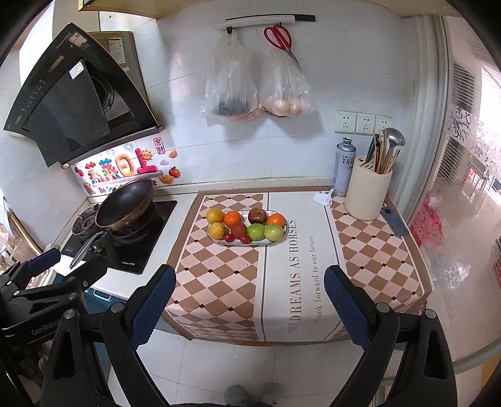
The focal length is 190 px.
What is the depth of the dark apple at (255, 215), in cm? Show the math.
Physical span ≈ 6.3 cm
Edges: (248, 215), (266, 216)
Apparent span = sqrt((266 - 248)^2 + (216 - 215)^2) = 18 px
Distance = focal length * physical span / apparent span = 190 * 6.3 / 18 = 66.5 cm
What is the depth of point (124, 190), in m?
0.784
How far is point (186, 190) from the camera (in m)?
0.907
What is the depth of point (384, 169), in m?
0.515
